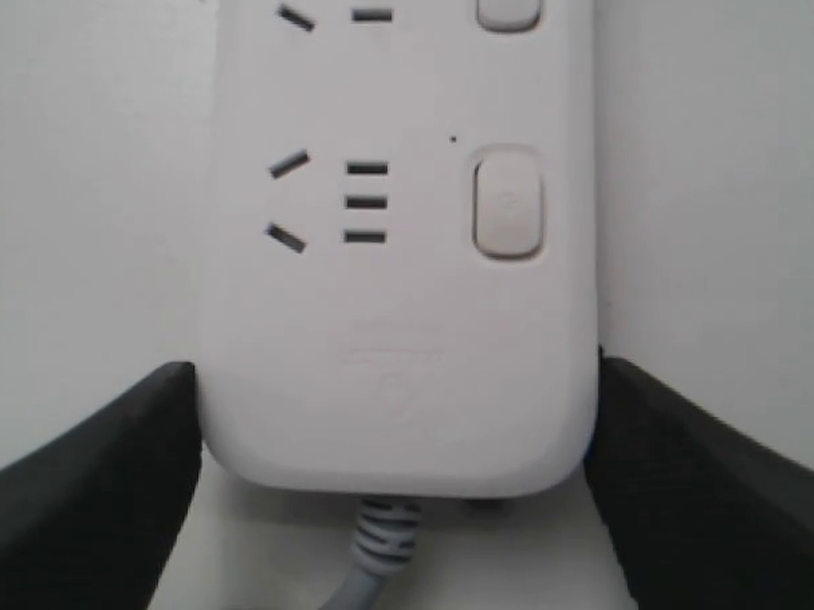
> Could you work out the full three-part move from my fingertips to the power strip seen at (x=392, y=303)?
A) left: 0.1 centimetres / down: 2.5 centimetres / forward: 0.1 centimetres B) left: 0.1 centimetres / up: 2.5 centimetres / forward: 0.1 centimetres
B)
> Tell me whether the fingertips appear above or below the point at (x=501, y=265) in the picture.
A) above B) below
B)
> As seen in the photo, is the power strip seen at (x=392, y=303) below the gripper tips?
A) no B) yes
A)
